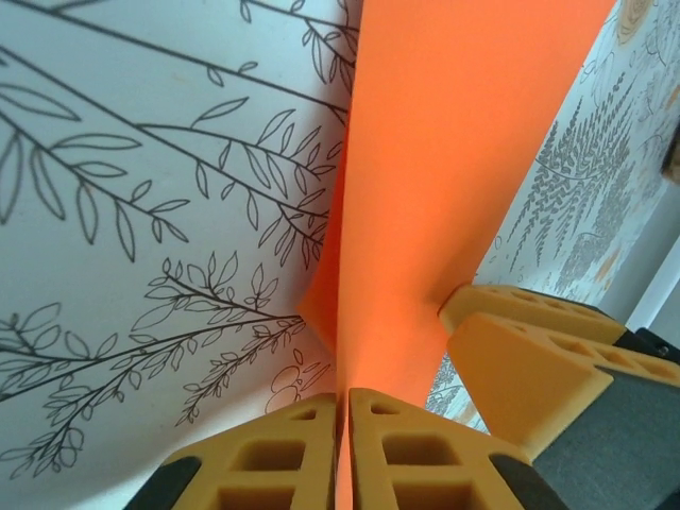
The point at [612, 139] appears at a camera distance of 22.2cm.
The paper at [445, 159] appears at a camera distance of 10.6cm.
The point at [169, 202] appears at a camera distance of 6.1cm.
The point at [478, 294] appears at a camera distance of 14.7cm.
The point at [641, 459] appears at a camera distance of 10.3cm.
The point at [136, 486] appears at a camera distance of 8.2cm.
